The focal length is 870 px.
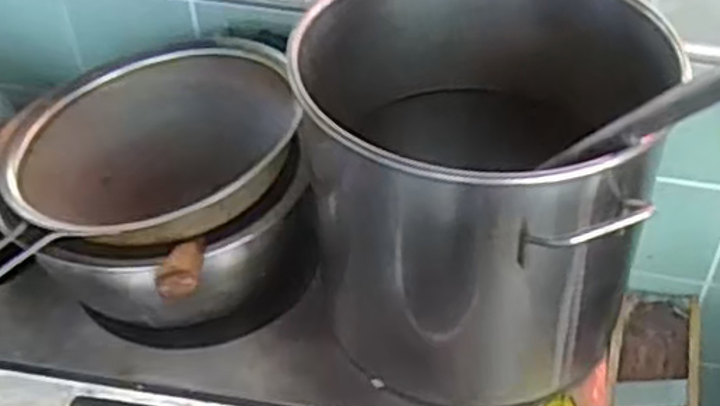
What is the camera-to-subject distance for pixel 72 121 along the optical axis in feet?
2.845

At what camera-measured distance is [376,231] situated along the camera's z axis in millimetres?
710

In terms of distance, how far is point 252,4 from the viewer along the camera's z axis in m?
0.950

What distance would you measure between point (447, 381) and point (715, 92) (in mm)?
371

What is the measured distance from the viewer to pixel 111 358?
0.844m

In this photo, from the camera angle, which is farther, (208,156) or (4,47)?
(4,47)

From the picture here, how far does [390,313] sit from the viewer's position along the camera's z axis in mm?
755

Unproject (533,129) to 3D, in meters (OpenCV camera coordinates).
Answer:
(0.161, -0.068, 0.802)

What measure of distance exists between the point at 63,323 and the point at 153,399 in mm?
132

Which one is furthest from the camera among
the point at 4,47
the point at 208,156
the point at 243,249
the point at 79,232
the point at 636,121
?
the point at 4,47

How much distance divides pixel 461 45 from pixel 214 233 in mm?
273

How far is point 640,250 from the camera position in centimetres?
103.6

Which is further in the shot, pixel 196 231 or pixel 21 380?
pixel 21 380

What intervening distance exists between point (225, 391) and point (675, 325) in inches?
21.11

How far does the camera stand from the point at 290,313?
2.887 ft

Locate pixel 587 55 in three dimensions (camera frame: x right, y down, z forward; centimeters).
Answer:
(19.9, -12.9, 75.4)

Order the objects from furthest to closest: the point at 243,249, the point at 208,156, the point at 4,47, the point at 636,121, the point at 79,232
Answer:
the point at 4,47, the point at 208,156, the point at 243,249, the point at 79,232, the point at 636,121

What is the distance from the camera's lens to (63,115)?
2.836 ft

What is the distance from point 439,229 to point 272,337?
0.818 feet

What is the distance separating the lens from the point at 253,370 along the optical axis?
835 millimetres

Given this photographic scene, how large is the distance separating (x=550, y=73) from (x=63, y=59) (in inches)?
22.45

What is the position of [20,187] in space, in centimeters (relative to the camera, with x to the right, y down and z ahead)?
(-29.7, -1.2, 80.5)
